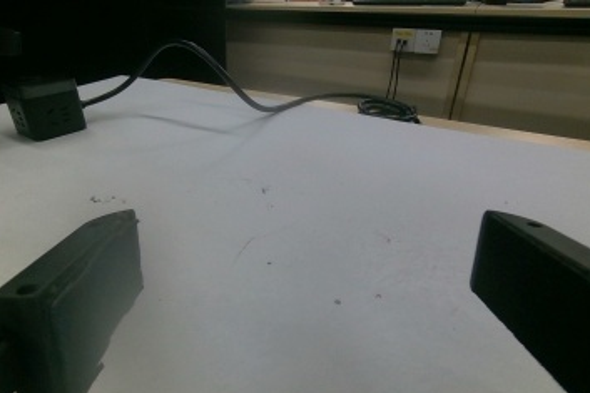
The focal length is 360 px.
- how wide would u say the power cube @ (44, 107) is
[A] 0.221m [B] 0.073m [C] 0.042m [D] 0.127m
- [B] 0.073m
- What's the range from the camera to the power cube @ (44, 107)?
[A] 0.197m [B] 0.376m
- [B] 0.376m
